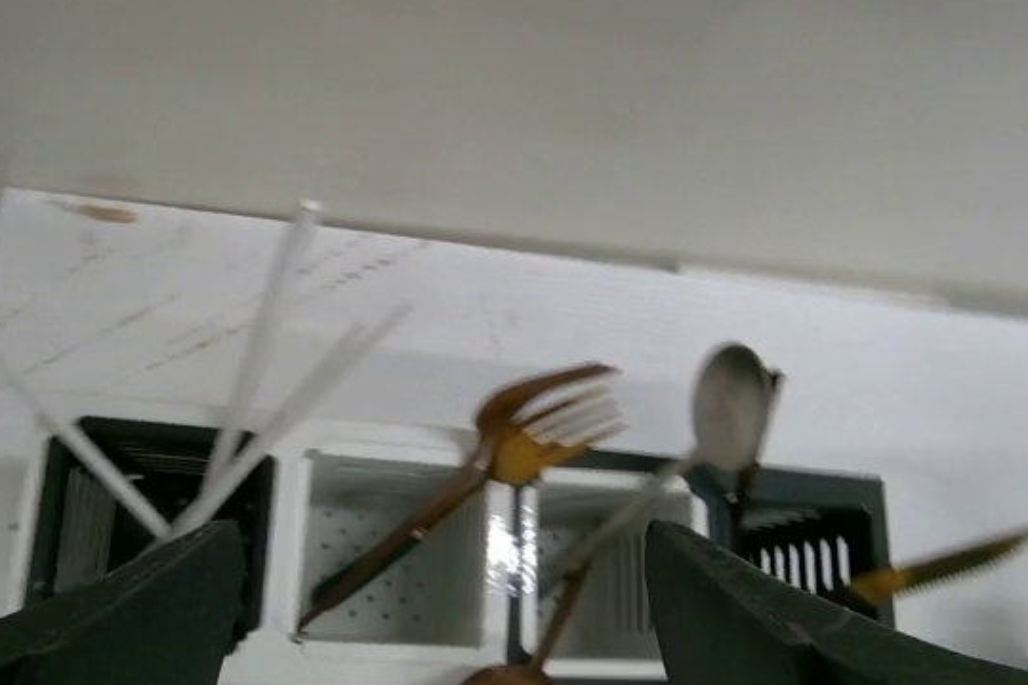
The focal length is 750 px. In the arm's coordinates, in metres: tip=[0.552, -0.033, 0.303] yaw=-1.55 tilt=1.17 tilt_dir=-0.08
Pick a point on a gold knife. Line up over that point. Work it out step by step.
Gold knife: pixel (878, 586)
Spot straight below the gripper: (340, 613)
Error right in the picture ~ 0.231 m
Error up in the picture ~ 0.006 m
Picture right, in the arm's axes = (cos(yaw), sin(yaw)) = (cos(-1.55), sin(-1.55)) = (0.021, -1.000)
Picture up, in the arm's axes = (-sin(yaw), cos(yaw)) = (1.000, 0.021)
Move = error right * picture right + error up * picture up = 0.231 * (0.021, -1.000) + 0.006 * (1.000, 0.021) = (0.011, -0.231) m
Target = tip + move = (0.552, -0.033) + (0.011, -0.231) = (0.563, -0.264) m
Length of the move = sqrt(0.011**2 + (-0.231)**2) = 0.231 m
Lined up already (within 0.02 m)? 0.231 >= 0.02, so no
